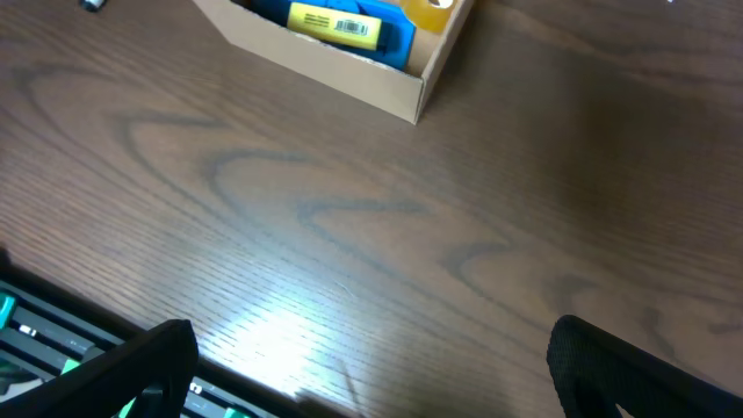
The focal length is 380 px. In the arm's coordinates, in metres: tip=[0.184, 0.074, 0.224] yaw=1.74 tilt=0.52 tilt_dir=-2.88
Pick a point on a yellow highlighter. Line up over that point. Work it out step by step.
Yellow highlighter: pixel (352, 29)
Where the gripper would land: (383, 271)
Error right in the picture ≈ -0.024 m
Error up in the picture ≈ 0.197 m
Picture right, in the arm's axes = (cos(yaw), sin(yaw)) = (cos(1.74), sin(1.74)) = (-0.168, 0.986)
Picture up, in the arm's axes = (-sin(yaw), cos(yaw)) = (-0.986, -0.168)
Move = error right × picture right + error up × picture up = -0.024 × (-0.168, 0.986) + 0.197 × (-0.986, -0.168) = (-0.190, -0.057) m
Target = tip + move = (0.184, 0.074) + (-0.190, -0.057) = (-0.006, 0.017) m
Length of the move = √((-0.190)² + (-0.057)²) = 0.198 m
Already lined up (within 0.02 m)? 0.198 ≥ 0.02, so no
